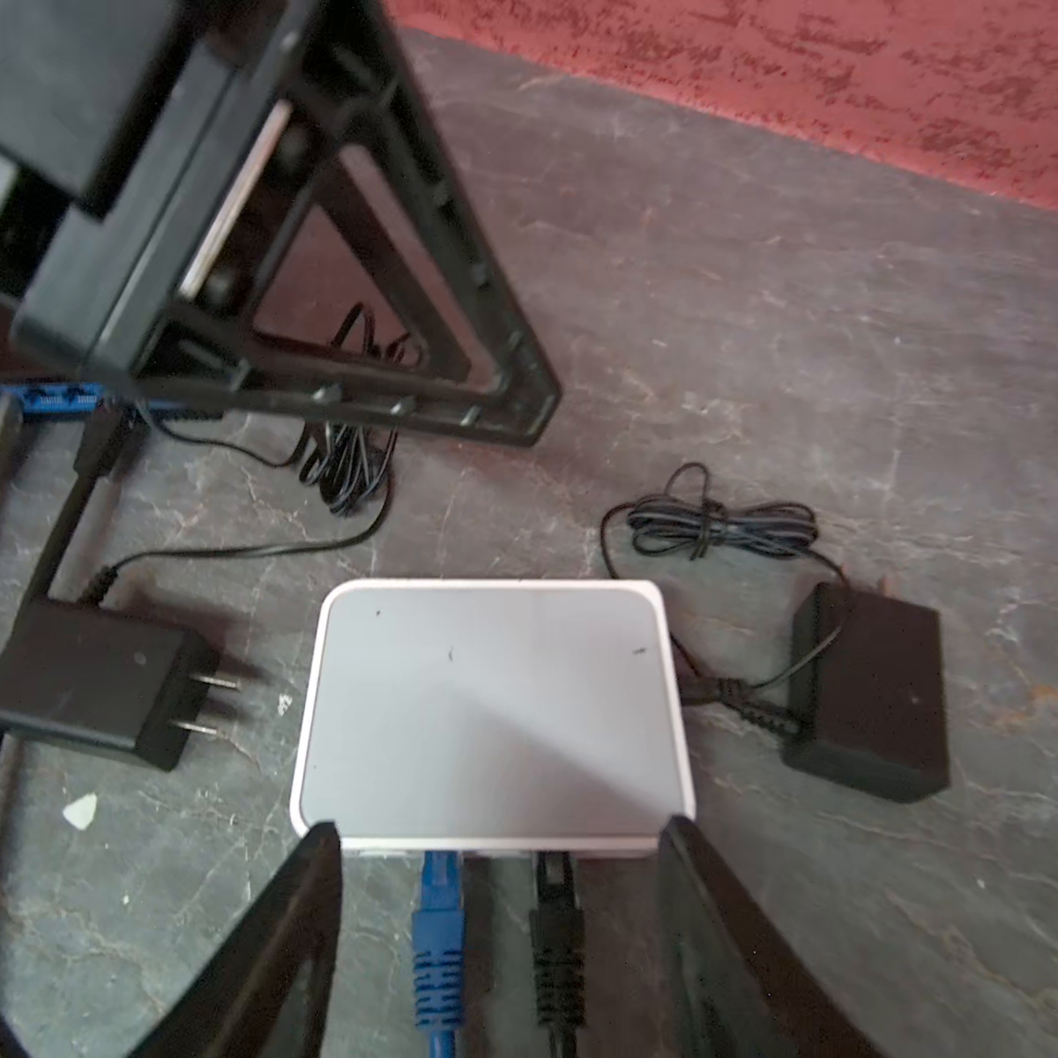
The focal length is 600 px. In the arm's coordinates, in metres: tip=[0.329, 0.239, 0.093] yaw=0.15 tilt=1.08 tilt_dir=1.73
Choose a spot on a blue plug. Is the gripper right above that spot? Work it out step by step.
Blue plug: at (439, 902)
Going straight down, the gripper lands at: (492, 898)
Error right in the picture ≈ -0.012 m
Error up in the picture ≈ -0.002 m
Picture right, in the arm's axes = (cos(yaw), sin(yaw)) = (cos(0.15), sin(0.15)) = (0.989, 0.149)
Picture up, in the arm's axes = (-sin(yaw), cos(yaw)) = (-0.149, 0.989)
Move = error right × picture right + error up × picture up = -0.012 × (0.989, 0.149) + (-0.002) × (-0.149, 0.989) = (-0.012, -0.004) m
New position = tip + move = (0.329, 0.239) + (-0.012, -0.004) = (0.317, 0.235) m
Length of the move = √((-0.012)² + (-0.004)²) = 0.013 m
Lined up (within 0.02 m)? 0.013 < 0.02, so yes
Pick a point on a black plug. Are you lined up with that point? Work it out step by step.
Black plug: at (558, 907)
Going straight down, the gripper lands at: (492, 898)
Error right in the picture ≈ 0.017 m
Error up in the picture ≈ -0.004 m
Picture right, in the arm's axes = (cos(yaw), sin(yaw)) = (cos(0.15), sin(0.15)) = (0.989, 0.149)
Picture up, in the arm's axes = (-sin(yaw), cos(yaw)) = (-0.149, 0.989)
Move = error right × picture right + error up × picture up = 0.017 × (0.989, 0.149) + (-0.004) × (-0.149, 0.989) = (0.017, -0.001) m
New position = tip + move = (0.329, 0.239) + (0.017, -0.001) = (0.346, 0.238) m
Length of the move = √(0.017² + (-0.001)²) = 0.017 m
Lined up (within 0.02 m)? 0.017 < 0.02, so yes
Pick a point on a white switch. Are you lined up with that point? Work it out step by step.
White switch: at (494, 714)
Going straight down, the gripper lands at: (492, 898)
Error right in the picture ≈ 0.002 m
Error up in the picture ≈ 0.038 m
Picture right, in the arm's axes = (cos(yaw), sin(yaw)) = (cos(0.15), sin(0.15)) = (0.989, 0.149)
Picture up, in the arm's axes = (-sin(yaw), cos(yaw)) = (-0.149, 0.989)
Move = error right × picture right + error up × picture up = 0.002 × (0.989, 0.149) + 0.038 × (-0.149, 0.989) = (-0.004, 0.038) m
New position = tip + move = (0.329, 0.239) + (-0.004, 0.038) = (0.325, 0.277) m
Length of the move = √((-0.004)² + 0.038²) = 0.038 m
Lined up (within 0.02 m)? 0.038 ≥ 0.02, so no
